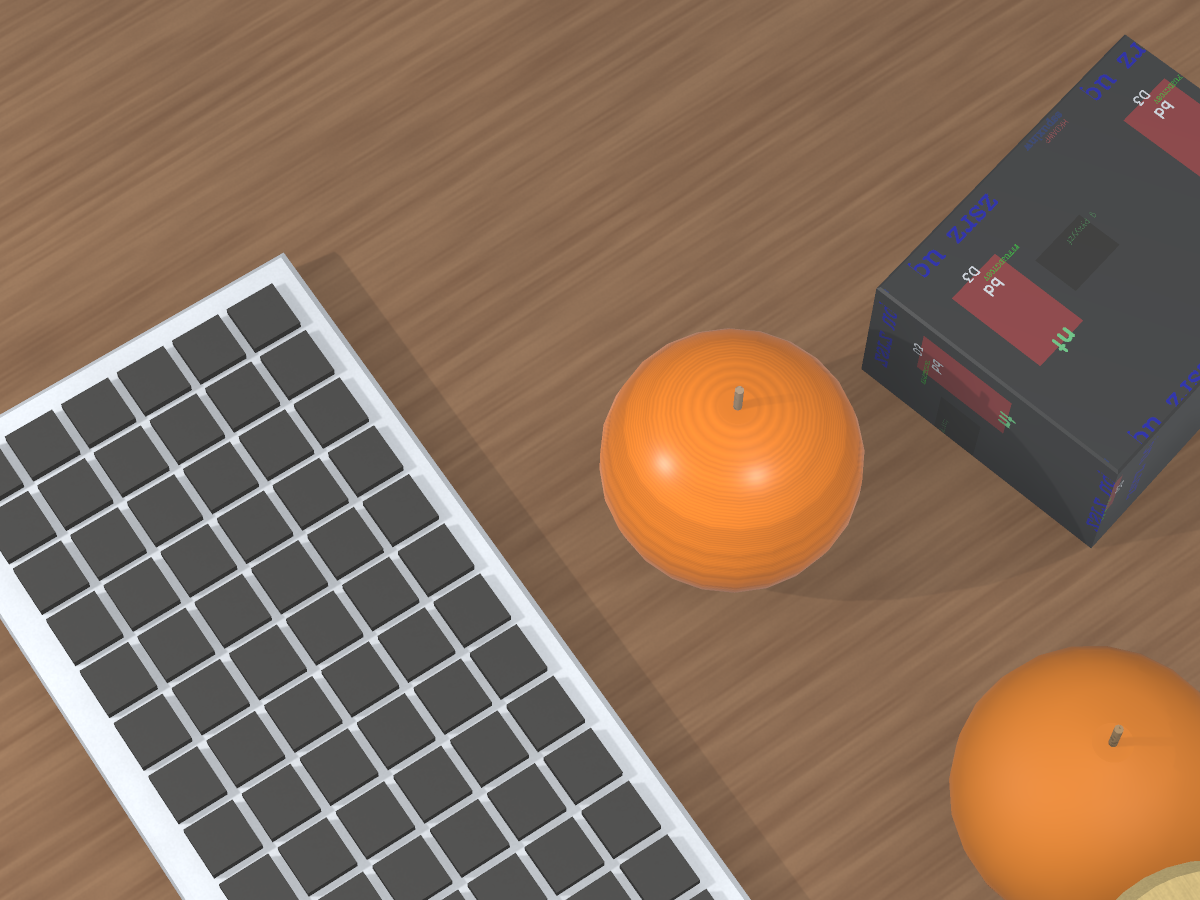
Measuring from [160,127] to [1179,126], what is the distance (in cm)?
31.4

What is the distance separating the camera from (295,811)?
0.920 m

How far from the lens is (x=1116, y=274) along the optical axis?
95.5 centimetres

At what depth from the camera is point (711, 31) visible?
1.051 m

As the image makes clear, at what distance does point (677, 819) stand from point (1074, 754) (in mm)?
118

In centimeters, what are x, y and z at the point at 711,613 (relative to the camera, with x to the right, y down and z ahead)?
(3.3, 4.8, 96.5)

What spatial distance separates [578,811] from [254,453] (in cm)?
14.5

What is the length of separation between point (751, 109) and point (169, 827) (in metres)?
0.296

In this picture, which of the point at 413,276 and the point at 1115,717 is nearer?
the point at 1115,717

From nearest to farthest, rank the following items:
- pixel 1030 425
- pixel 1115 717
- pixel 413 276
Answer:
pixel 1115 717 < pixel 1030 425 < pixel 413 276

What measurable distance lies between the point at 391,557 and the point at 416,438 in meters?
0.040

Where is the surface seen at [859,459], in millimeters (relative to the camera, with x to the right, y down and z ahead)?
(74, 3, 937)

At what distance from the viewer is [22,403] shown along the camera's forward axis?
0.977 meters

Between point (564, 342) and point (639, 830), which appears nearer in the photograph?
point (639, 830)

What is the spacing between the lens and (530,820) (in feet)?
3.017

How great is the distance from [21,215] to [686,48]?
8.48 inches

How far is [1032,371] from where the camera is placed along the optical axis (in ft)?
3.088

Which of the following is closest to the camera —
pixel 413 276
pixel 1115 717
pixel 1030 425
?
pixel 1115 717

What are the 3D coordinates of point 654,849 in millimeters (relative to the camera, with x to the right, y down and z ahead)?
(15, 111, 916)

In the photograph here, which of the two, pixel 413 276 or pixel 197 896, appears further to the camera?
pixel 413 276

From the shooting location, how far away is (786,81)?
1044mm

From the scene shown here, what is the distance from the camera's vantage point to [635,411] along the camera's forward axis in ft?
3.043

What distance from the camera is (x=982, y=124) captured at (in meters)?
1.038
